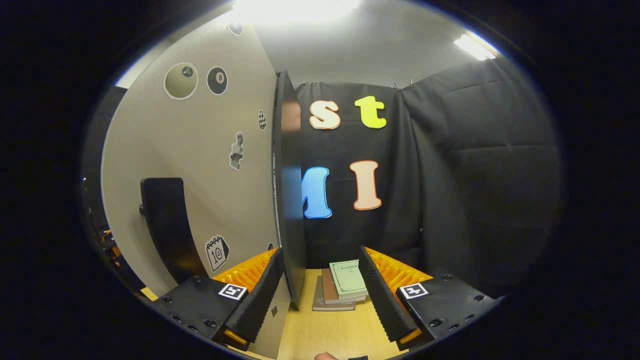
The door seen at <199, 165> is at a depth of five inches.
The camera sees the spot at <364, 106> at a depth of thirty-three inches.
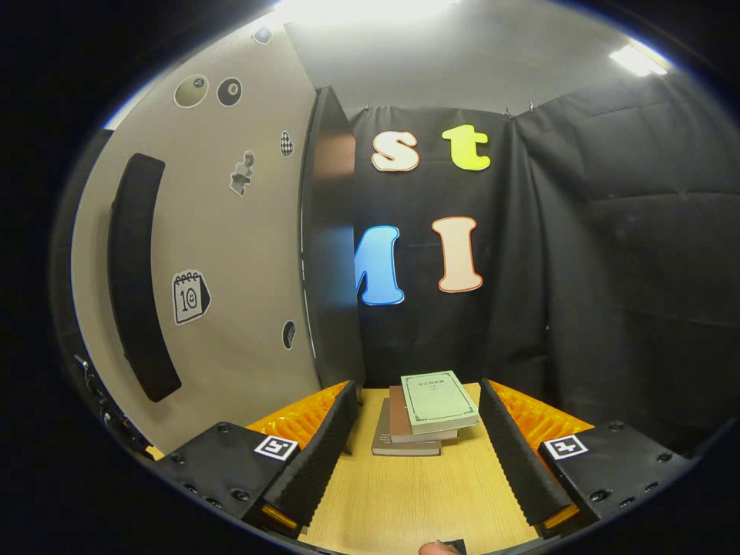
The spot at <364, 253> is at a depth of thirty-two inches.
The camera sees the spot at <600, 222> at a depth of eighteen inches.
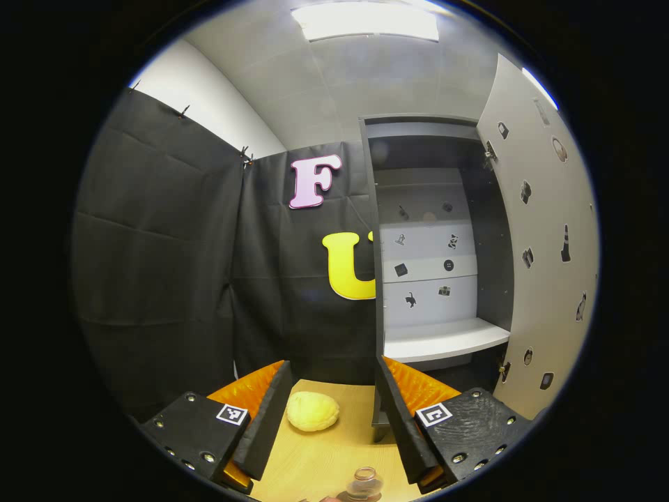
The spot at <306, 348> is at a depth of thirty-five inches.
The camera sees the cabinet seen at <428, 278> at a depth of twenty-six inches.
